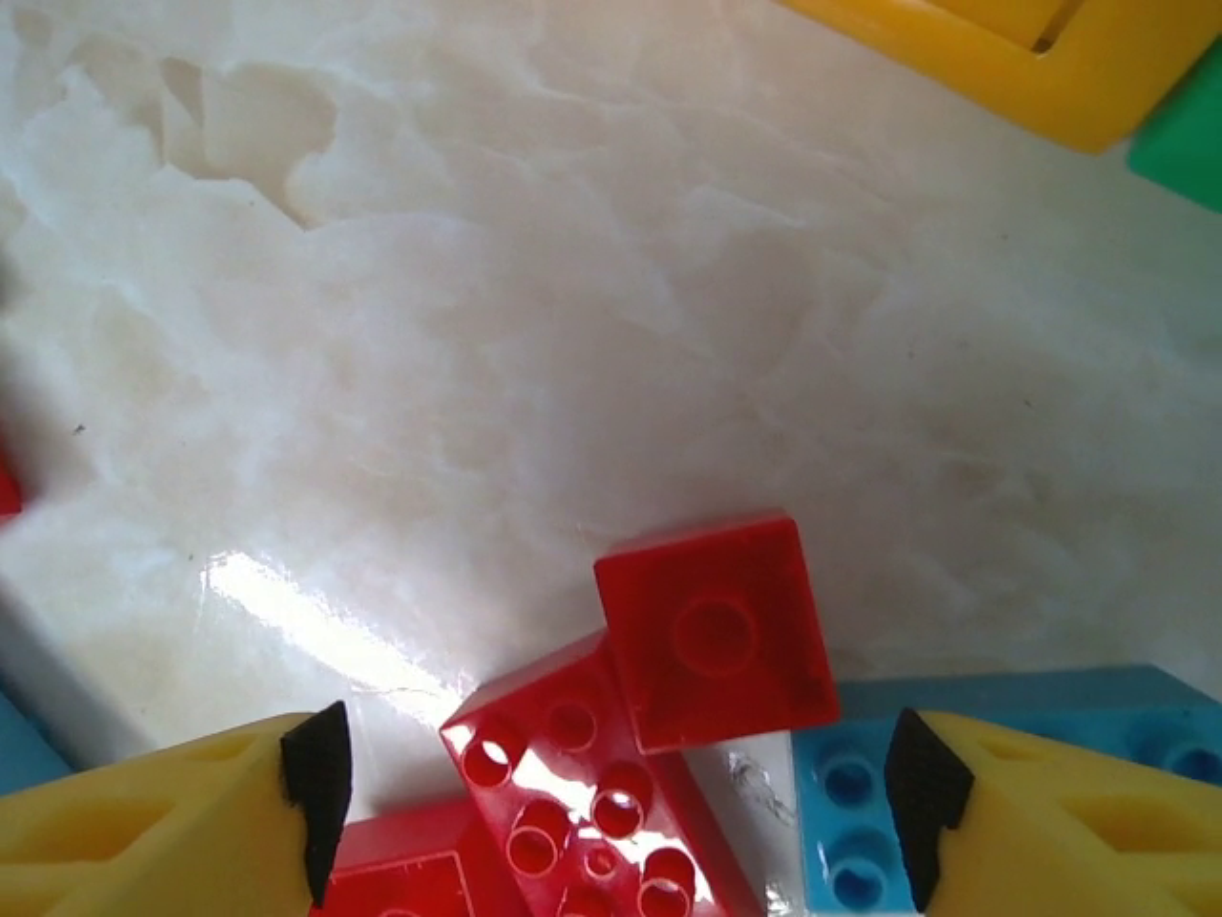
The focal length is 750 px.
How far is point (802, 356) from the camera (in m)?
0.134
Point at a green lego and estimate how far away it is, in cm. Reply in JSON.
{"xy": [1177, 148], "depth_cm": 9.5}
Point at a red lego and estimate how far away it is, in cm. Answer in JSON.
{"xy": [718, 650], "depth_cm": 11.7}
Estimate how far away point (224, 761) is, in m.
0.077
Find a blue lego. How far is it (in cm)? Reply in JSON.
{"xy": [1138, 715], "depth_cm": 11.1}
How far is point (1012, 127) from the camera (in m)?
0.127
